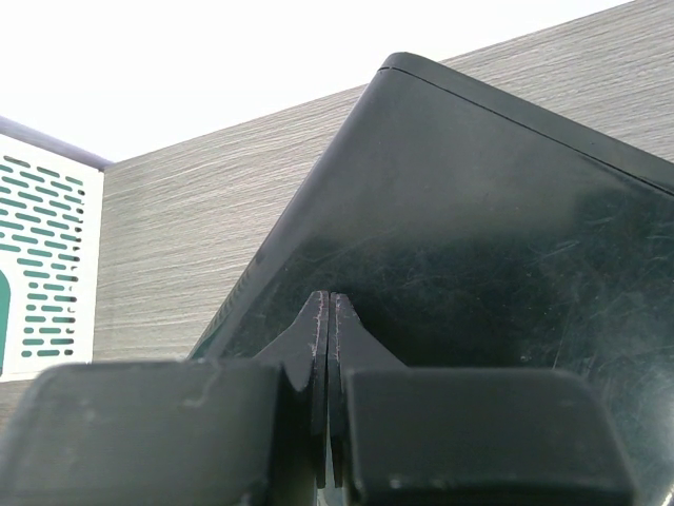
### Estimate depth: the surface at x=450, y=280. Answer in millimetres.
135 mm

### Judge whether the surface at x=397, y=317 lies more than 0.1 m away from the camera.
Yes

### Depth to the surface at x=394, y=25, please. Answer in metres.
0.312 m

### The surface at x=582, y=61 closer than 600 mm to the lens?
Yes

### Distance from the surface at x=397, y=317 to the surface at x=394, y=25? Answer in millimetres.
261 mm

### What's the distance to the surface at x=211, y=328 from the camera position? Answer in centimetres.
18.4 cm

